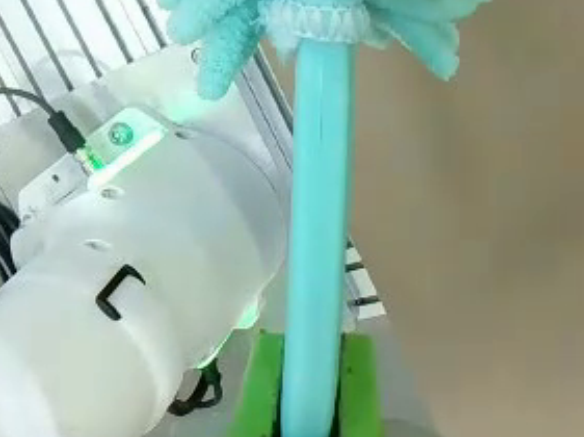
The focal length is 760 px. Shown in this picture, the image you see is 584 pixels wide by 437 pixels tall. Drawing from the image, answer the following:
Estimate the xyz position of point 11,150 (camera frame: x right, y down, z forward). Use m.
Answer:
(-0.208, -0.048, 0.535)

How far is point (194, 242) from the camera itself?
1.437 ft

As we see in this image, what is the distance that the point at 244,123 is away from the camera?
47.7cm

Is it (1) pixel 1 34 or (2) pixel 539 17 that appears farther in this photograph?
(1) pixel 1 34

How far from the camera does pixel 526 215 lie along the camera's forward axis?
1.047ft

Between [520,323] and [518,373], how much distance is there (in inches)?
1.26

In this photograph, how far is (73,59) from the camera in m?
0.48

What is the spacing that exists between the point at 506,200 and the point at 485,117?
4.0cm

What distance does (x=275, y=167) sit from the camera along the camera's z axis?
0.48 m

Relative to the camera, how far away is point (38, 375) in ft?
1.09

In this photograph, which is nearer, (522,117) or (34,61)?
(522,117)

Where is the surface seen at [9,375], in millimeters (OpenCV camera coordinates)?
(-128, 74, 327)

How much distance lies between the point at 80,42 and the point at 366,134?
23.3 cm

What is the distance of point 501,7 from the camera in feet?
0.91

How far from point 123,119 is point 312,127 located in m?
0.39

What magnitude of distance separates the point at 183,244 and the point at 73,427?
13.3cm

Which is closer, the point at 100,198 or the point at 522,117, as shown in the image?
the point at 522,117

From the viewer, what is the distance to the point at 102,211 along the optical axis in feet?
1.41

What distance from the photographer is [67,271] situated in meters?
0.39

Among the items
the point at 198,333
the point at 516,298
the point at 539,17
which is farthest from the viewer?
the point at 198,333

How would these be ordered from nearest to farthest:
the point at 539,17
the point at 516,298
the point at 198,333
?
the point at 539,17
the point at 516,298
the point at 198,333

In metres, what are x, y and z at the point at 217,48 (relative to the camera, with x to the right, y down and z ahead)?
(-0.012, -0.027, 0.119)

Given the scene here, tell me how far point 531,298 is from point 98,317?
0.21 meters
